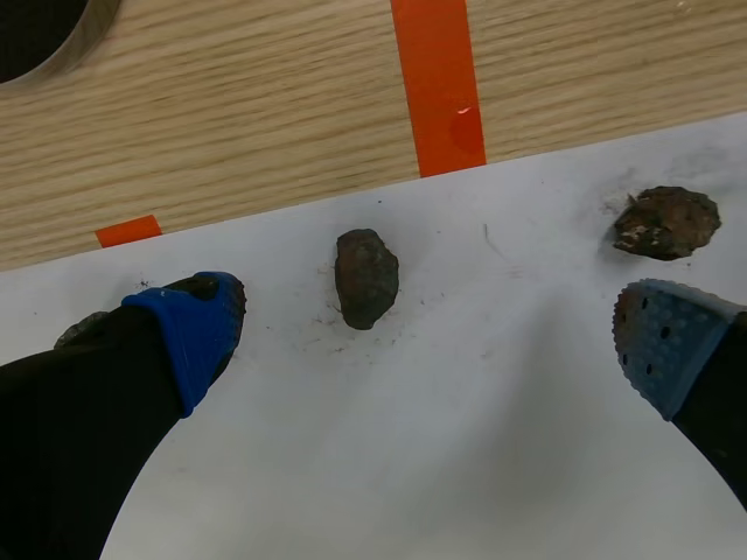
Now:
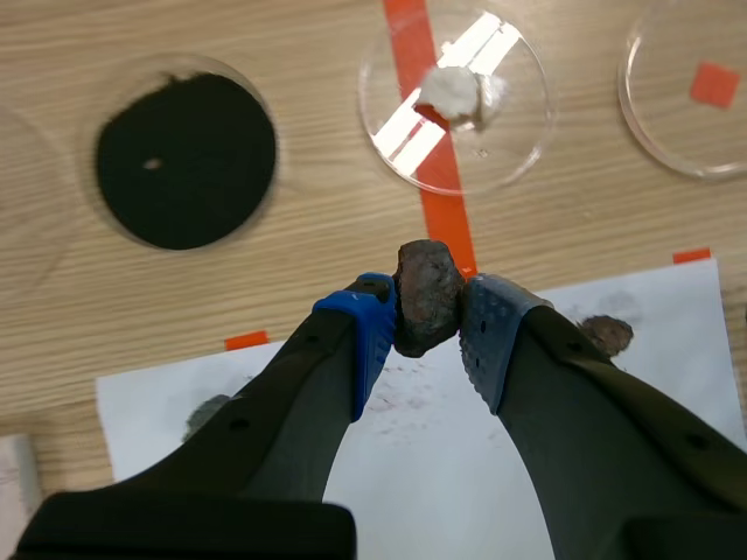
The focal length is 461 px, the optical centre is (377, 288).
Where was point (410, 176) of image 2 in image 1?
out of view
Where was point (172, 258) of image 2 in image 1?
out of view
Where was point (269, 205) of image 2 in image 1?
[120, 4]
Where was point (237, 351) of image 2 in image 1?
[118, 248]
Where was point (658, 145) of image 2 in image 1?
out of view
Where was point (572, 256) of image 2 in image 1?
[641, 84]
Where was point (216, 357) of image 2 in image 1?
[89, 257]
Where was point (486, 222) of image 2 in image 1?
[500, 23]
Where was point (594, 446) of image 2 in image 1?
on the gripper
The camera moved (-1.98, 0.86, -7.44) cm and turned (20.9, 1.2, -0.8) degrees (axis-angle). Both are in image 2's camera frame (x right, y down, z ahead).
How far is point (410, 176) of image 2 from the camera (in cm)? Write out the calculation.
Same point in image 1: out of view, so can't triangulate
Depth by eye ≈ 21.6 cm
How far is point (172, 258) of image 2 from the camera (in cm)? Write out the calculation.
Same point in image 1: out of view, so can't triangulate
Depth by eye ≈ 21.0 cm
